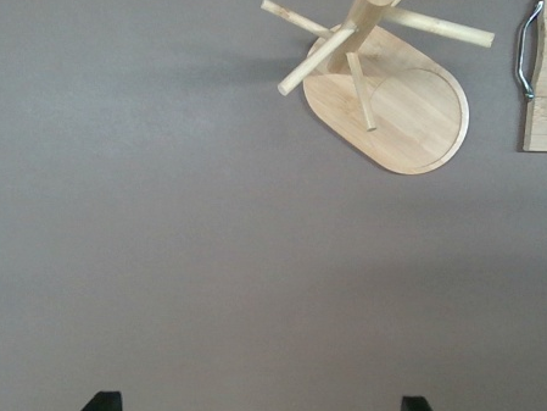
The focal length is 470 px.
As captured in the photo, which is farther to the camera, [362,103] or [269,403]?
[269,403]

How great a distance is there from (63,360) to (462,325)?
1.804ft

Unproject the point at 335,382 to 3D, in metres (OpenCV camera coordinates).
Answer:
(0.087, 0.246, 0.638)

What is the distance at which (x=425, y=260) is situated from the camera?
2.015 feet

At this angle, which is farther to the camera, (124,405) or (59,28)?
(124,405)

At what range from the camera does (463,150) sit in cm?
59.6

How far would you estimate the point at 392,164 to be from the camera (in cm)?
59.2

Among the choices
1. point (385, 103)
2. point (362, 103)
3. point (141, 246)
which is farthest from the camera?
point (141, 246)

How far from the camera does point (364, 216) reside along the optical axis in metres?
0.610

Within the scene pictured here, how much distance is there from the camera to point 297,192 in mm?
609

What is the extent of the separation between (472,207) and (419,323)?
17.0cm

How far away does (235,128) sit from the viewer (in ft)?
1.974

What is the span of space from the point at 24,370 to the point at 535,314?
0.708 m

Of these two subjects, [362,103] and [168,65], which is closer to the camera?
[362,103]

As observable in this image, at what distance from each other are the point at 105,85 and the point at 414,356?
53.6 cm

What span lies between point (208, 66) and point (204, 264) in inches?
9.77

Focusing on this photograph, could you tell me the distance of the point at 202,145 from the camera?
1.986 ft

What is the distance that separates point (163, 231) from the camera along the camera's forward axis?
62.0 centimetres

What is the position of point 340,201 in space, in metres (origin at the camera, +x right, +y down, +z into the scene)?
(0.087, -0.004, 0.609)

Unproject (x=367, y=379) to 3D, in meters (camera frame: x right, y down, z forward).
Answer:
(0.131, 0.243, 0.636)

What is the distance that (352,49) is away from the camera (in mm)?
439

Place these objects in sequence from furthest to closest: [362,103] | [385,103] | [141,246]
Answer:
[141,246]
[385,103]
[362,103]

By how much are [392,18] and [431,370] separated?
48.1 centimetres
